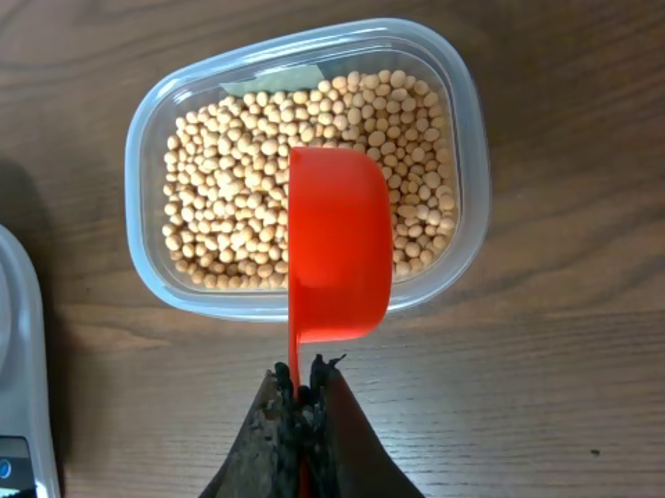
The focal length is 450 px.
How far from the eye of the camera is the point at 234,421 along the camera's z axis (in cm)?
26.8

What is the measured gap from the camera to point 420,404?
241 millimetres

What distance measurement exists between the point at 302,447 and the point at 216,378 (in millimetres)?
221

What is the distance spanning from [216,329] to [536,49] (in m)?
0.234

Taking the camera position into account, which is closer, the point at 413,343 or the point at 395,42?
the point at 395,42

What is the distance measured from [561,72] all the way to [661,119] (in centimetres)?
4.9

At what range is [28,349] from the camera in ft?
0.945

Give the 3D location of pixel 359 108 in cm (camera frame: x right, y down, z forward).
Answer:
(1.2, -6.3, 20.4)

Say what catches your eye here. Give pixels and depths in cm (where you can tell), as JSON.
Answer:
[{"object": "scale", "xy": [4, 361], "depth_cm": 28.9}, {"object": "red scoop", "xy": [335, 242]}, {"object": "clear tub", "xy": [470, 152]}, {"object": "tan beans", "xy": [226, 194], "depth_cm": 21.1}]

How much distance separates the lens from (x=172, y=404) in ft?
0.919

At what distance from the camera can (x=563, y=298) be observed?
8.94 inches

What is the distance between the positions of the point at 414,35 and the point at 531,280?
130mm

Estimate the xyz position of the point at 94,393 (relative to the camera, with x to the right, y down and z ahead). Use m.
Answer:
(-0.165, 0.101, 0.297)

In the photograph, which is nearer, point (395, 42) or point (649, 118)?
point (395, 42)

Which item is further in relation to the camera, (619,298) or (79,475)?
(79,475)

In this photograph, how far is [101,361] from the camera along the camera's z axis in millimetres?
296

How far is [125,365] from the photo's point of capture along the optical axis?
0.291 meters

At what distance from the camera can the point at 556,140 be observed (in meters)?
0.231
